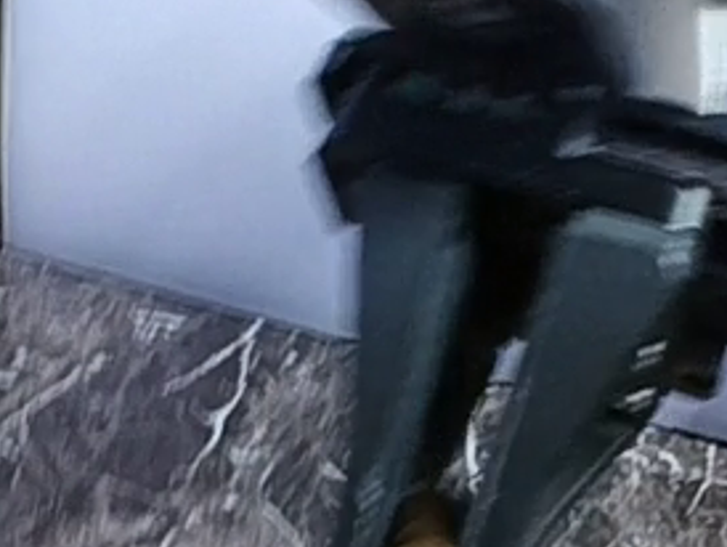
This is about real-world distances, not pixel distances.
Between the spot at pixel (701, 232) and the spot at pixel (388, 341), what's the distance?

0.055 m

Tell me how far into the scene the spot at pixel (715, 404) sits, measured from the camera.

0.678 m

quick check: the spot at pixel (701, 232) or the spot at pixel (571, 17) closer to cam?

the spot at pixel (571, 17)

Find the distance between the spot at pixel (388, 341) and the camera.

0.150 m

